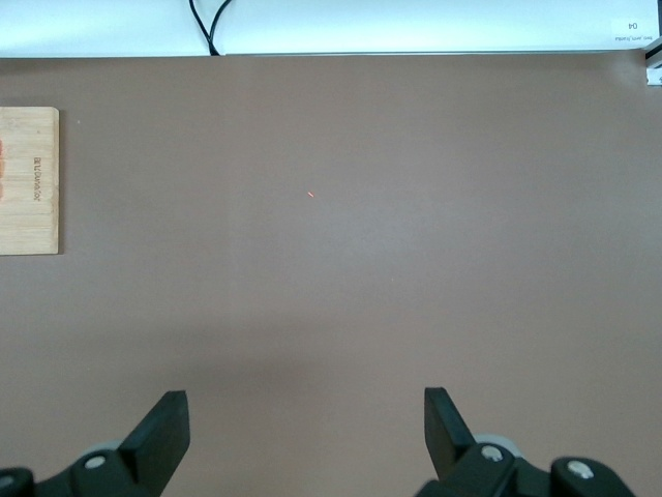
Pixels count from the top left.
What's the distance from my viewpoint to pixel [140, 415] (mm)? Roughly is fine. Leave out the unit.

647

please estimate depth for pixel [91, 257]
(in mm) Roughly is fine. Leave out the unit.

654

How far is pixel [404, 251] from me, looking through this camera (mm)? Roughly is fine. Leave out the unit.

672

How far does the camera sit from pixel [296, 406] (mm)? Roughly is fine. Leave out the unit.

656

